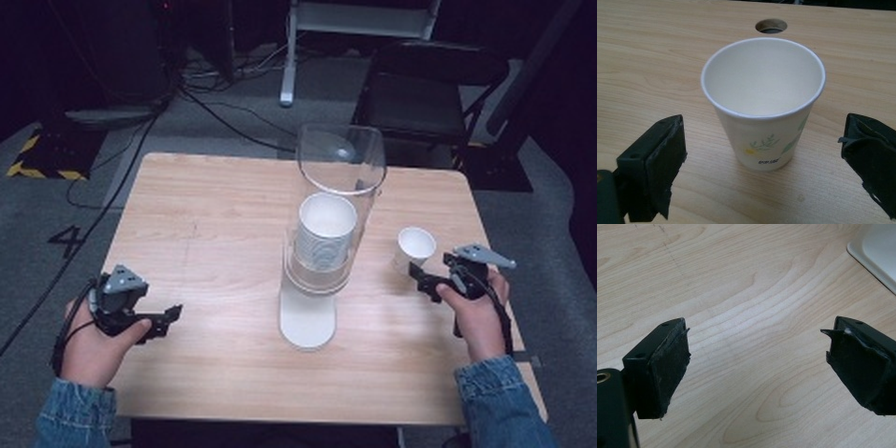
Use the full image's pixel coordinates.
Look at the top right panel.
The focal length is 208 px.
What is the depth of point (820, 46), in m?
0.28
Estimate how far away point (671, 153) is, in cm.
8.0
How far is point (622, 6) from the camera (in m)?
0.43
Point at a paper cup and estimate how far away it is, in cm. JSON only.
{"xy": [763, 98], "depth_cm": 16.6}
